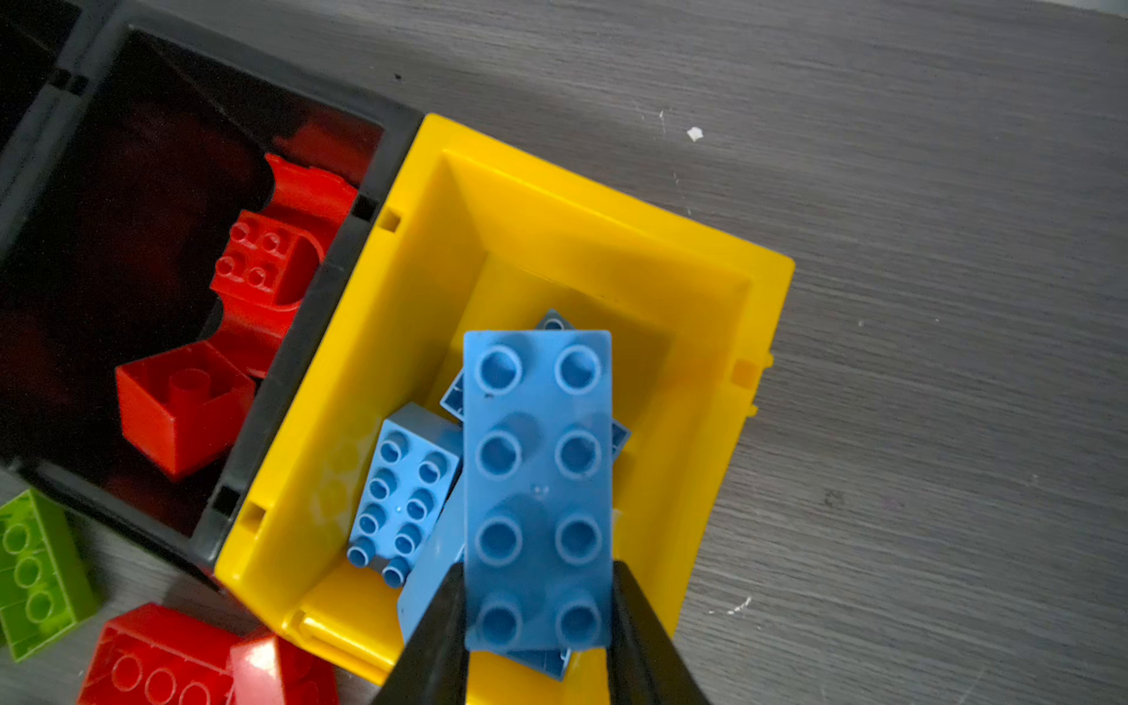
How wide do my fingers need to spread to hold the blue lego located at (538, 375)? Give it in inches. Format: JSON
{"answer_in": 1.2}

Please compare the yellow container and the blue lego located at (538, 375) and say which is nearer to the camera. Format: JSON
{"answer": "blue lego"}

